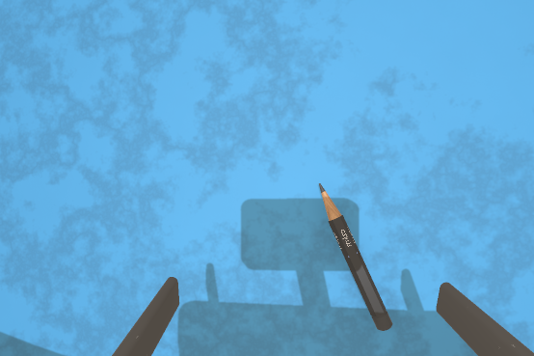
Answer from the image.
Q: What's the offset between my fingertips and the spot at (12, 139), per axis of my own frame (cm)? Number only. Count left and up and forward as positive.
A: (19.1, 6.3, 8.7)
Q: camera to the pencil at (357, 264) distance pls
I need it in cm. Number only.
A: 16.0
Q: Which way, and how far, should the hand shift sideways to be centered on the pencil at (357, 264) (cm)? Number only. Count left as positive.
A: -3.3
